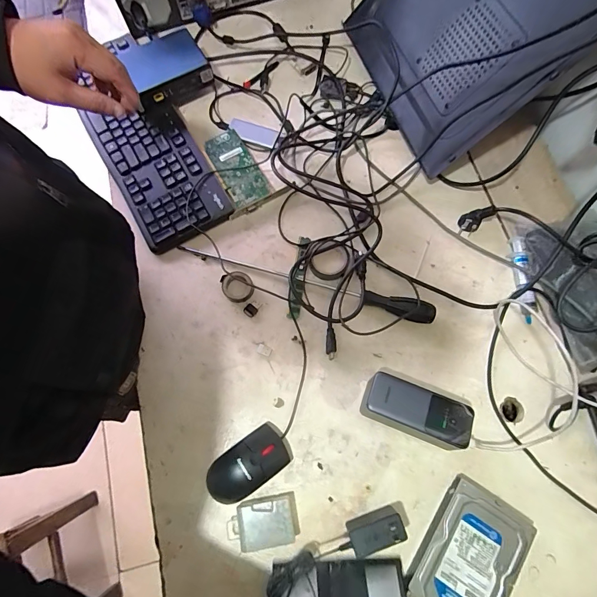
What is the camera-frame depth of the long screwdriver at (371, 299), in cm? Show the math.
Edge pixels: (180, 246), (434, 319)
Actual size across the view ≈ 39.5 cm
Apparent size = √((434 - 180)² + (319 - 246)²) = 264 px
Focal length ≈ 360 px
Distance = focal length · actual size / apparent size = 360 · 39.5 / 264 = 53.9 cm
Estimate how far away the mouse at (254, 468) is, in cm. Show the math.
Edge pixels: (210, 495), (285, 438)
Actual size across the view ≈ 12.4 cm
Apparent size = √((285 - 210)² + (495 - 438)²) = 94 px
Distance = focal length · actual size / apparent size = 360 · 12.4 / 94 = 47.5 cm
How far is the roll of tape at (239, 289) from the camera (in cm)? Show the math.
Edge pixels: (221, 287), (254, 287)
Actual size across the view ≈ 5.0 cm
Apparent size = 254 - 221 = 33 px
Distance = focal length · actual size / apparent size = 360 · 5.0 / 33 = 54.5 cm
